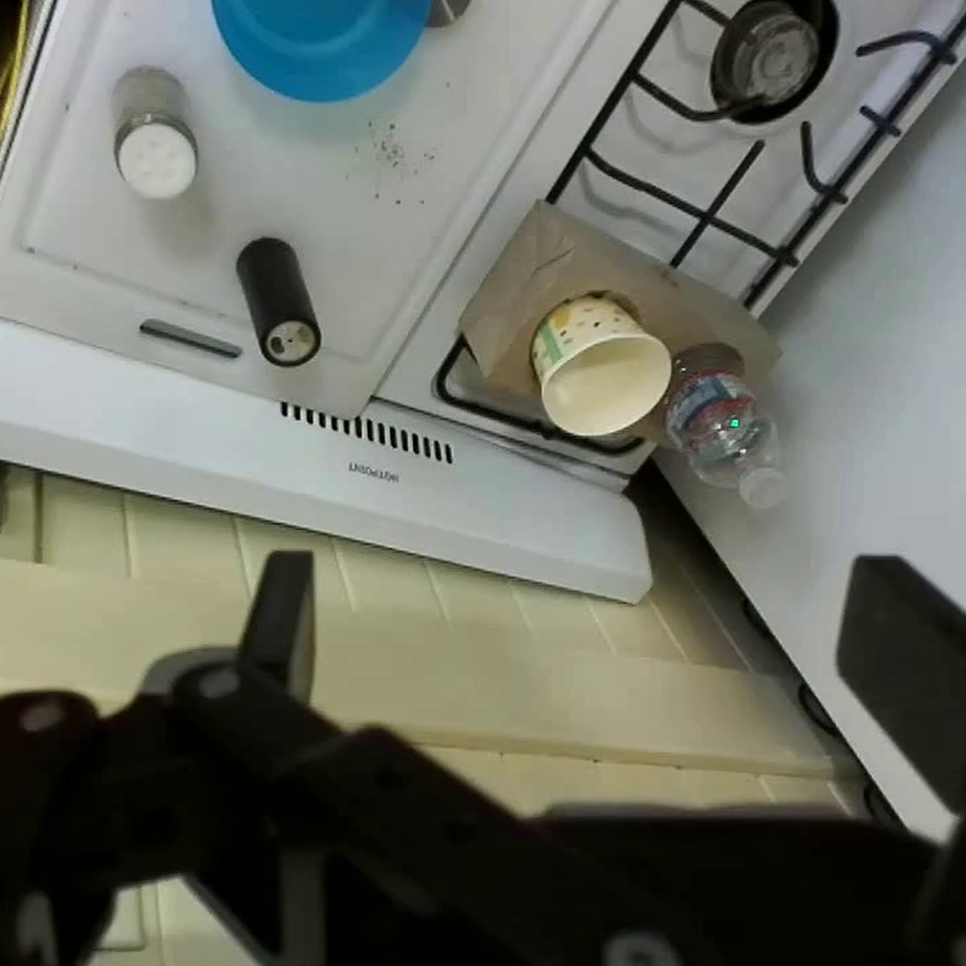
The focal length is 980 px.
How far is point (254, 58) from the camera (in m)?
0.547
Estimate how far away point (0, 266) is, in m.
0.620
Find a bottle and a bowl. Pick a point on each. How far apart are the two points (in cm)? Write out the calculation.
Bottle: at (152, 136), depth ≈ 50.1 cm
Bowl: at (324, 42), depth ≈ 56.7 cm
Gap in the image plane ≈ 11.4 cm
Depth gap = 56.7 - 50.1 = 6.6 cm
Straight-line distance = √(gap in the image plane² + depth gap²) = √(11.4² + 6.6²) = 13.2 cm
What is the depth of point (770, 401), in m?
0.884
